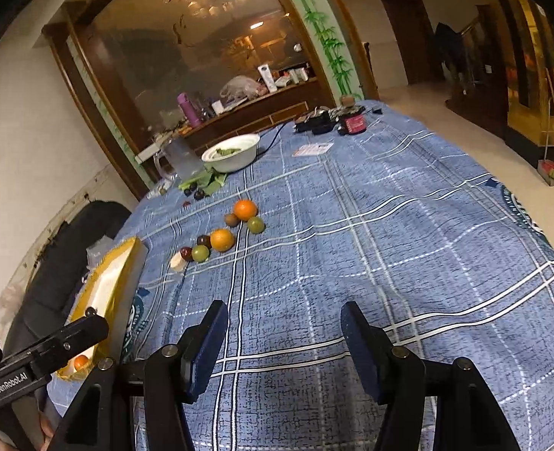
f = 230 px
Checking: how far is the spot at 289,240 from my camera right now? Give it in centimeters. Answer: 29.1
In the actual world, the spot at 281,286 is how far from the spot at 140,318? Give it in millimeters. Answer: 223
